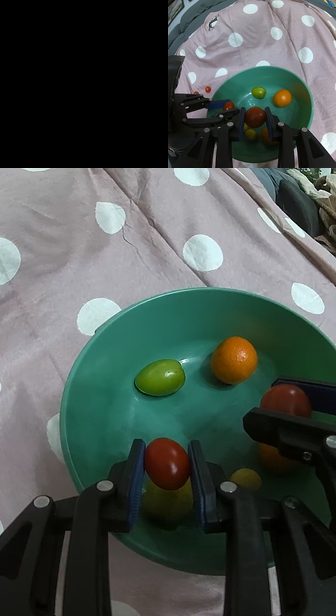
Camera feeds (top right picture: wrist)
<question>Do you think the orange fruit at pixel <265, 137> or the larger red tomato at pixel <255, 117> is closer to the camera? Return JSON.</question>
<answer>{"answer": "larger red tomato"}</answer>
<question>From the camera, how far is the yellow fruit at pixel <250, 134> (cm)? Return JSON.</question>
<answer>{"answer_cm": 13.8}</answer>
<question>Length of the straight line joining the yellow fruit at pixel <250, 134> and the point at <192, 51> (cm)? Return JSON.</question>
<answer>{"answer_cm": 48.4}</answer>
